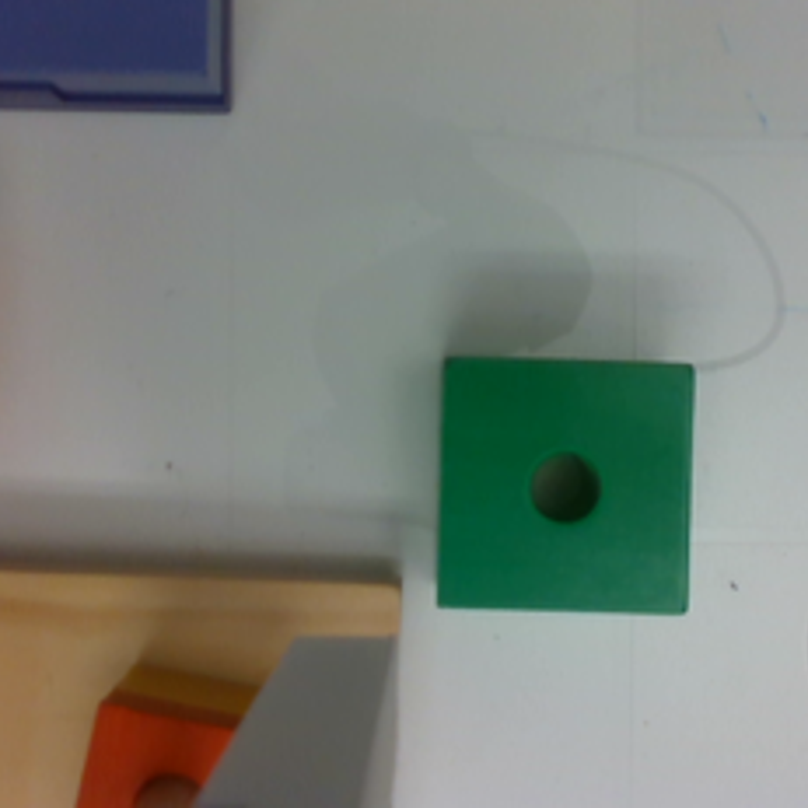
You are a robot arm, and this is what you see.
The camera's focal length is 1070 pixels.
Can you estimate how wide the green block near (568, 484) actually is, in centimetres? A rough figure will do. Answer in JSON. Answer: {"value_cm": 6}
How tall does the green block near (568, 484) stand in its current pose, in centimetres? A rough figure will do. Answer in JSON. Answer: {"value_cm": 3}
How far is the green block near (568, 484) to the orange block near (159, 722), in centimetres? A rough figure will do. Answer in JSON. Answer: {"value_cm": 11}
